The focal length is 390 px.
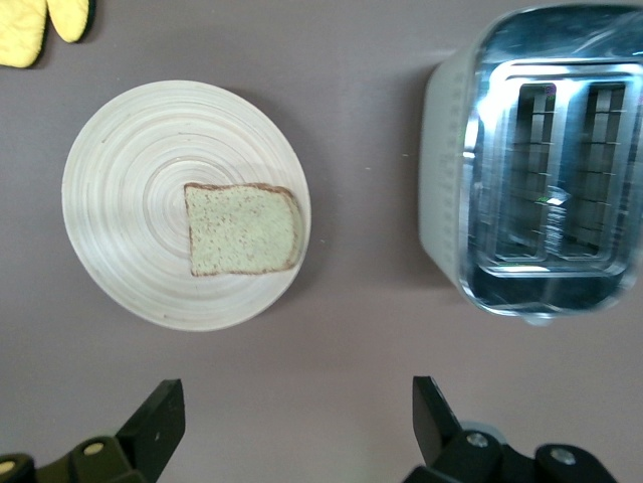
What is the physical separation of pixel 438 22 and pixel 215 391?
56.4 cm

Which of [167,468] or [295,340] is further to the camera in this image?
[167,468]

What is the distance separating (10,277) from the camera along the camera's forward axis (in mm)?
527

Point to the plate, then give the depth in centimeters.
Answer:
(121, 201), 48.4 centimeters

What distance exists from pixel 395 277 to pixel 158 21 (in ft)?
1.388

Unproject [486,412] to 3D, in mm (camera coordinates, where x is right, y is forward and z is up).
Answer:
(238, 564, -246)

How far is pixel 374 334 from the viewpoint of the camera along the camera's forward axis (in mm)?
538

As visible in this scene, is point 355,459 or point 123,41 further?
point 355,459

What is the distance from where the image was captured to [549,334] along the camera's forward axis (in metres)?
0.532

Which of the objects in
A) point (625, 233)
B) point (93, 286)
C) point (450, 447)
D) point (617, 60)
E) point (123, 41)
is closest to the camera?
point (450, 447)

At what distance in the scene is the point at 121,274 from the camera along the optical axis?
497 mm

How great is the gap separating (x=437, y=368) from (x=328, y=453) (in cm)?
21.2

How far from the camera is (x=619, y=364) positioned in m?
0.541

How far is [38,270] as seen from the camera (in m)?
0.525

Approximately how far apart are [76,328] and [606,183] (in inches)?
25.42

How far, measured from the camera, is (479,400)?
0.560m

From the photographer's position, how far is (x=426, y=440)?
0.128 metres

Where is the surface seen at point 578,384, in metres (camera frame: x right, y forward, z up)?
(0.363, 0.550, -0.202)
